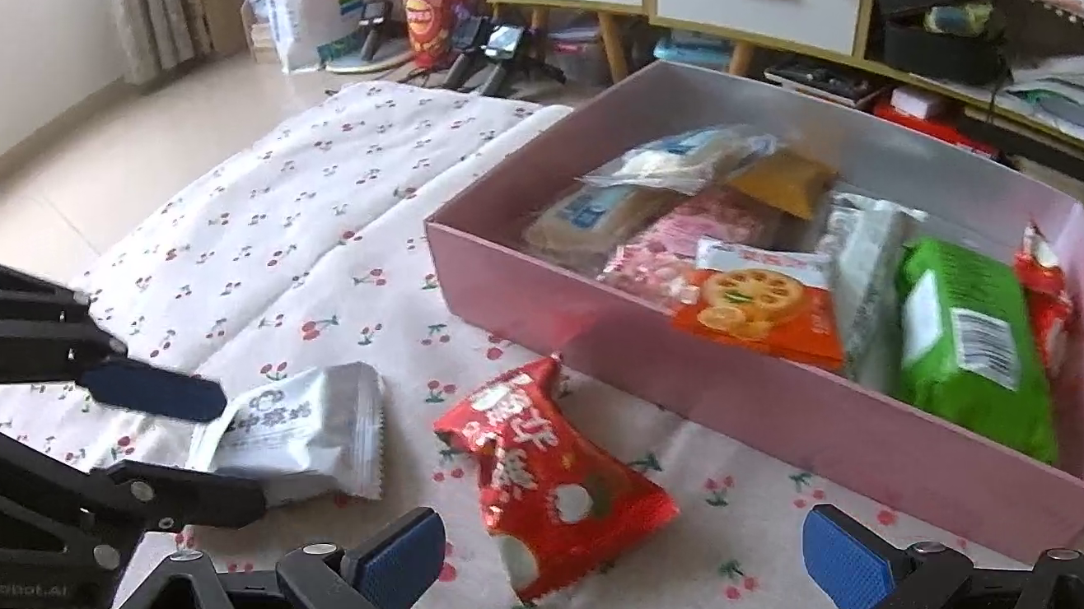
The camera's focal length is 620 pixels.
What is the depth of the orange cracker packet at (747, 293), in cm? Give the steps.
Physical size ≈ 4.6 cm
Opposite edges: (690, 280), (833, 314)
Apparent size = √((833 − 690)² + (314 − 280)²) = 147 px
Depth = focal length × physical size ÷ apparent size = 620 × 4.6 ÷ 147 = 19.4 cm
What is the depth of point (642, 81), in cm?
31.1
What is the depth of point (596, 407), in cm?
21.4
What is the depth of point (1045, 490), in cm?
14.8
